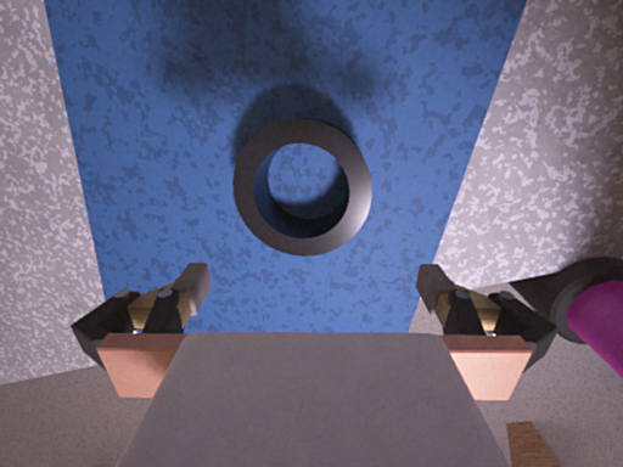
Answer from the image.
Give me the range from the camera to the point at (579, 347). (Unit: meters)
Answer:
About 1.108 meters.
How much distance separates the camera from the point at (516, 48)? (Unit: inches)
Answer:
It's 8.1 inches away.
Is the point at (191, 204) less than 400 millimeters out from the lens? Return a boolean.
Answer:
true
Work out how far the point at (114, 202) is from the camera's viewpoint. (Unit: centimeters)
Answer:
Around 29.2 centimeters.
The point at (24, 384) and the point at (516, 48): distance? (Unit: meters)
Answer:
The distance is about 2.496 meters.
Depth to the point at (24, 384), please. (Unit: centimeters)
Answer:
160.7 centimeters, roughly.
